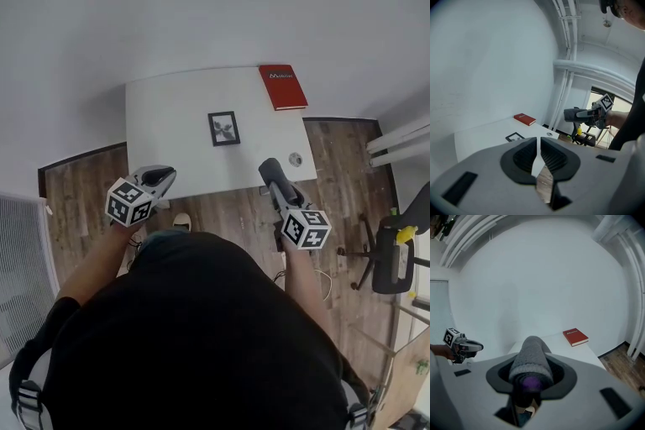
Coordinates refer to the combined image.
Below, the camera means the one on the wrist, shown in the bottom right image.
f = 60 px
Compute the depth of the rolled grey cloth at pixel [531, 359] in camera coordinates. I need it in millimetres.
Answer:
58
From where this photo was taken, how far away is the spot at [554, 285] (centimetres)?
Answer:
62.6
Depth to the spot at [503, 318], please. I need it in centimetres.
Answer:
77.8
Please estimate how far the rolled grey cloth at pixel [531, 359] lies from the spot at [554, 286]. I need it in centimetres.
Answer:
74.4
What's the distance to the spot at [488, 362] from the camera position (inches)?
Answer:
2.0
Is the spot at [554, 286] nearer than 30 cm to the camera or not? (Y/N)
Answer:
N
